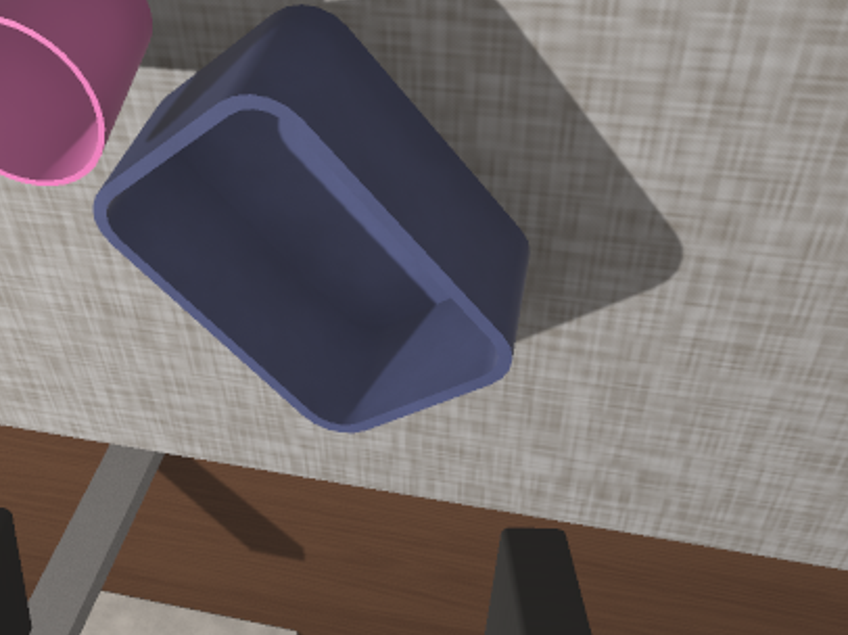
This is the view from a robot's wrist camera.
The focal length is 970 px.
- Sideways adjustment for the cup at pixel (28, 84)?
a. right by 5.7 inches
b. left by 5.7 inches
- b
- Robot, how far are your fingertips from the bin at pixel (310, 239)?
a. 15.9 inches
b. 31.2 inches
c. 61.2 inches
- a
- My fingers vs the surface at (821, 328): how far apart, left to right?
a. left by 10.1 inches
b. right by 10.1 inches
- b
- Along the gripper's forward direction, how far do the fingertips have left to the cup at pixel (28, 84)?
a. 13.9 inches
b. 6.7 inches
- a
